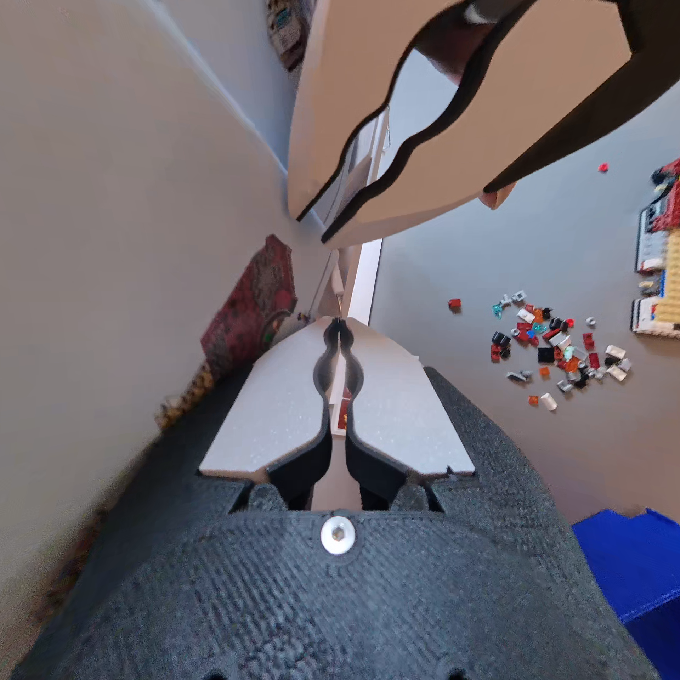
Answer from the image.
point (x=440, y=296) or point (x=55, y=149) nearer camera = Point (x=55, y=149)
depth difference (the grey bench located at (x=478, y=257) farther than point (x=570, y=111)) = 24 cm
further back: point (x=524, y=8) or point (x=41, y=251) = Point (x=524, y=8)
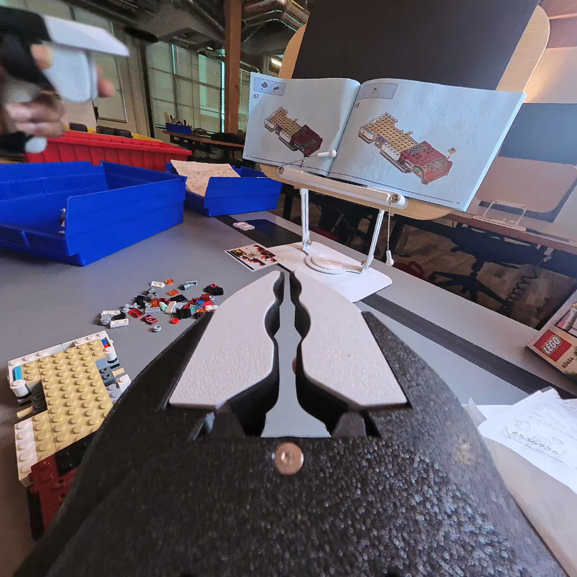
point (x=480, y=531) or the grey table located at (x=78, y=290) nearer camera = Point (x=480, y=531)
depth difference (point (x=81, y=5) farther than point (x=352, y=244)) = 191 cm
further back: point (x=129, y=313) or point (x=108, y=391) = Point (x=129, y=313)
